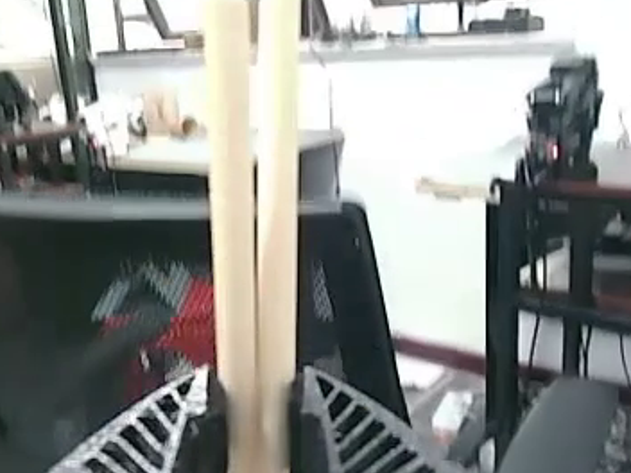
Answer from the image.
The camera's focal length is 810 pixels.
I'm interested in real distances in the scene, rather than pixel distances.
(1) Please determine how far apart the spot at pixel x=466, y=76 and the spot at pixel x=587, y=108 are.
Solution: 1.0 m.
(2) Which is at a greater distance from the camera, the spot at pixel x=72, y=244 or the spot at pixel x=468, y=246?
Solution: The spot at pixel x=468, y=246.
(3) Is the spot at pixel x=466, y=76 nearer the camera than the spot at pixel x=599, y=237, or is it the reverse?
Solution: The spot at pixel x=599, y=237.
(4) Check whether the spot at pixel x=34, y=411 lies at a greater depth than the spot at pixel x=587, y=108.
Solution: No.
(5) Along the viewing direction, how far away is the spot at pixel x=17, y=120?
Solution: 2.1 m.
